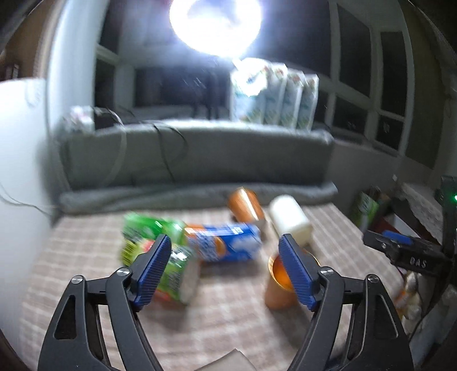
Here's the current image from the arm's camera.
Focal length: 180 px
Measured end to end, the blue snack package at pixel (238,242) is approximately 122mm.
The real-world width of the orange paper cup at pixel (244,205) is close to 60mm.
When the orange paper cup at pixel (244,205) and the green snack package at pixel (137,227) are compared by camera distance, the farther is the orange paper cup.
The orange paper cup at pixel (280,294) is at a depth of 186mm.
